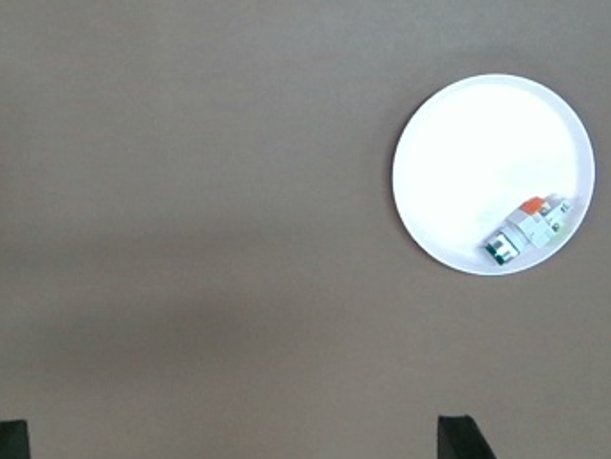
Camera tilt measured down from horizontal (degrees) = 80
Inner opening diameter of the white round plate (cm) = 17
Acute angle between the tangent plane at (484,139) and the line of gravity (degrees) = 89
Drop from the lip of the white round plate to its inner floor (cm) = 1
